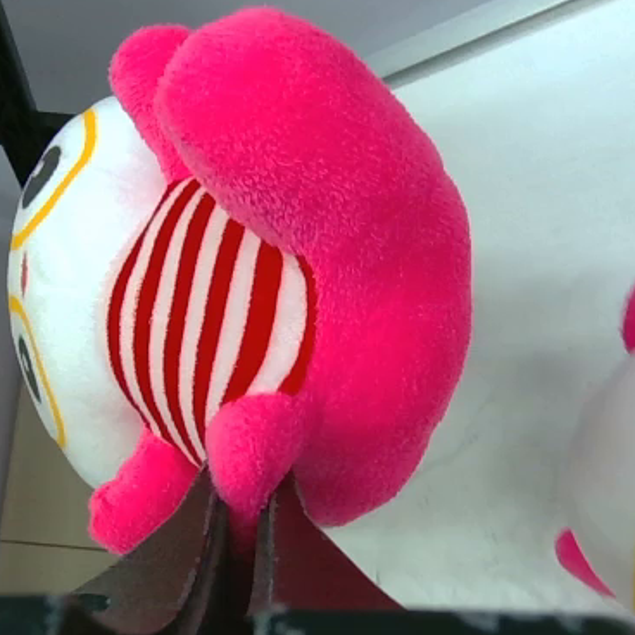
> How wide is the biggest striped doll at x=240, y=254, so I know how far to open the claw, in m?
Approx. 0.079 m.
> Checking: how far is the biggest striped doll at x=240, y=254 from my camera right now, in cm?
Approx. 14.0 cm.
